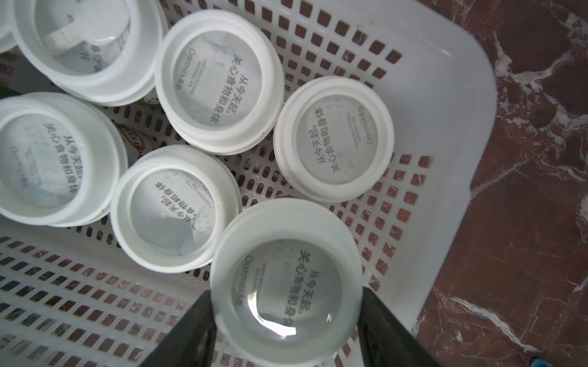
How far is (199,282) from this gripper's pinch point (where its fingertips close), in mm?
147

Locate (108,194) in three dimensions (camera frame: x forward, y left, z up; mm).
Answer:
(119, 104, -8)

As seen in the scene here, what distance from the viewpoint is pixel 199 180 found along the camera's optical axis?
0.119 m

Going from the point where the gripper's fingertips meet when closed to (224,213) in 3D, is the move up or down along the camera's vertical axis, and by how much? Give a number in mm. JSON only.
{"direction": "up", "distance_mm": 33}

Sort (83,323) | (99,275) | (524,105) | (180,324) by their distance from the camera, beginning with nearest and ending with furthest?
(180,324)
(83,323)
(99,275)
(524,105)

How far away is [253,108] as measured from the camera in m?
0.114

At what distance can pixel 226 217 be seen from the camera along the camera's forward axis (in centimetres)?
12.1

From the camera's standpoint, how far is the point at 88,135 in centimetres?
11.2

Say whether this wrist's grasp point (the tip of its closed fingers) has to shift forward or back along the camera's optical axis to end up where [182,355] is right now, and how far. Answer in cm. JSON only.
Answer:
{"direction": "back", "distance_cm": 3.3}

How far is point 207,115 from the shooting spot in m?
0.119

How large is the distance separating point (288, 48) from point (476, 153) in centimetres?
12.0

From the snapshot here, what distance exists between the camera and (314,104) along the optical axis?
114 millimetres

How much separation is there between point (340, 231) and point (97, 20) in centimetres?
16.1

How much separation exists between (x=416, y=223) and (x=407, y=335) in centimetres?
6.1

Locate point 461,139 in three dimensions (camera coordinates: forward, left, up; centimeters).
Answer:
(10.4, -8.7, 1.9)

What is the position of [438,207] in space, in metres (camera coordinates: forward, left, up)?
(0.107, -0.077, -0.013)

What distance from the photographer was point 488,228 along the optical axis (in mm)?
222

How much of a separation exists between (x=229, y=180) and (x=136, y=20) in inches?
3.57

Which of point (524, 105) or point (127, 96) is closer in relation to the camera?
point (127, 96)

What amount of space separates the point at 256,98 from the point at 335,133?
0.049 m

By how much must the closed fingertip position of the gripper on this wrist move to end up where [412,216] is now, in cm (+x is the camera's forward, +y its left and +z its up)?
(2.0, -6.8, 3.2)

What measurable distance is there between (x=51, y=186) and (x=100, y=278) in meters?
0.102

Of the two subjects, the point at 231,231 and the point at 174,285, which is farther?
the point at 174,285

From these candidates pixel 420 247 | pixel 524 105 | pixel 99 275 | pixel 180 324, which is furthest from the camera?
pixel 524 105

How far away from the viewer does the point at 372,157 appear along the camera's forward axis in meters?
0.122

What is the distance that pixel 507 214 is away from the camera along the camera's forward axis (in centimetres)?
22.1

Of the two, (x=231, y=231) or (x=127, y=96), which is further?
(x=127, y=96)
